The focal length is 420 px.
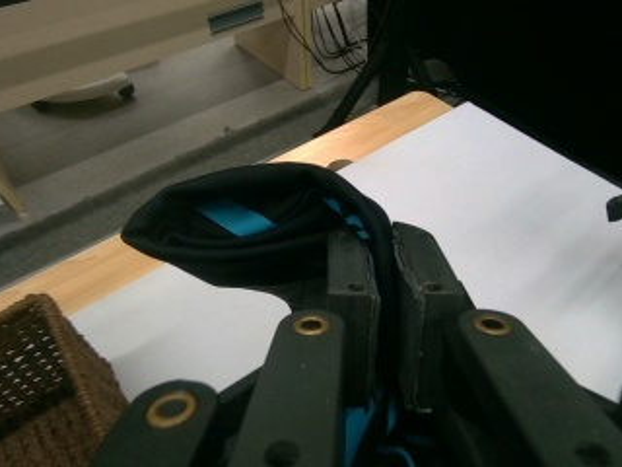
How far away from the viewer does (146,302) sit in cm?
45.4

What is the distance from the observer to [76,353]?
310 mm

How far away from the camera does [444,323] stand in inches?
3.02

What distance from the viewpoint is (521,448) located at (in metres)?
0.049

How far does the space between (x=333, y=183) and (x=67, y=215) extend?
154.2cm

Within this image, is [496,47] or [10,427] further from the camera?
[496,47]

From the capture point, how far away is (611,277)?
17.67 inches

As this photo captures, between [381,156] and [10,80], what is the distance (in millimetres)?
1154

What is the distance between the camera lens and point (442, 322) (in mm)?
78

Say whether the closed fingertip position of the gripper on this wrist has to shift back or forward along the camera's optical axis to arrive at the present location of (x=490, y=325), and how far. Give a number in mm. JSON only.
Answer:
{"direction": "back", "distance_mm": 42}

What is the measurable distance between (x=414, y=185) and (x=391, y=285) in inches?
18.96

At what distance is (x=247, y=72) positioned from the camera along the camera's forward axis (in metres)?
1.963

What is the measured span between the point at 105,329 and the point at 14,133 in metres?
1.654

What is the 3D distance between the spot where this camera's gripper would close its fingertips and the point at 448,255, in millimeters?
393

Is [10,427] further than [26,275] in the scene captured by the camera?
No

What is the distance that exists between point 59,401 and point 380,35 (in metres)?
1.491

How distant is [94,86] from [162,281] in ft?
5.128

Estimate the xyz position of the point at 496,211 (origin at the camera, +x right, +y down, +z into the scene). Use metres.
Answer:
(0.235, -0.028, 0.520)

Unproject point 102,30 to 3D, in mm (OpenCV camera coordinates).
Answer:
(-610, -596, 1265)

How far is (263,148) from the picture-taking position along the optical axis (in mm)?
1631

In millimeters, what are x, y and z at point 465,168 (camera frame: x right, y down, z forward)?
(215, -90, 574)

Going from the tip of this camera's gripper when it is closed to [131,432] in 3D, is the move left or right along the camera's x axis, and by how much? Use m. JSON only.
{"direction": "left", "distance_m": 0.039}

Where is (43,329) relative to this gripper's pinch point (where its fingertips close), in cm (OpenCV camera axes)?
(-22.4, 6.8, 22.6)

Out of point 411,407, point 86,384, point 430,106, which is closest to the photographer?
point 411,407

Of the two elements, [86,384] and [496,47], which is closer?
[86,384]

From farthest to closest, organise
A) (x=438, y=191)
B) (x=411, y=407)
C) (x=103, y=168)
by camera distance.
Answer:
(x=103, y=168), (x=438, y=191), (x=411, y=407)

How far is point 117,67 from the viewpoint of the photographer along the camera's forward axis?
4.434 feet
